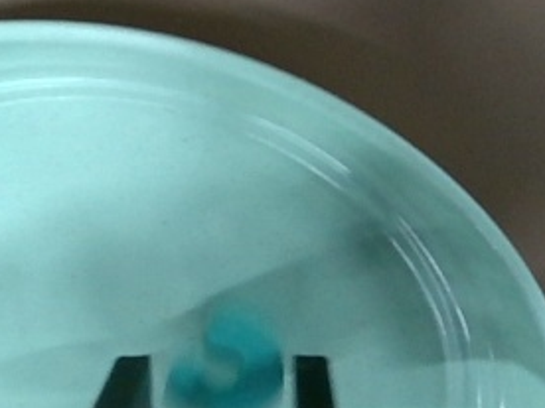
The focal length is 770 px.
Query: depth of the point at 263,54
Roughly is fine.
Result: 6 inches
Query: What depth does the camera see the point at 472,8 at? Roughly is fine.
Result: 5 inches
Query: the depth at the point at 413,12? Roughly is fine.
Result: 5 inches
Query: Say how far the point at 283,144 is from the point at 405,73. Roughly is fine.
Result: 1 inch
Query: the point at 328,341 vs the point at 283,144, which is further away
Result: the point at 328,341
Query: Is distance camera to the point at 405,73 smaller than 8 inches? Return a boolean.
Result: true
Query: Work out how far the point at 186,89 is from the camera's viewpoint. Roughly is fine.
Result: 5 inches
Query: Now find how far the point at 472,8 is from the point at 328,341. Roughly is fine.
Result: 3 inches
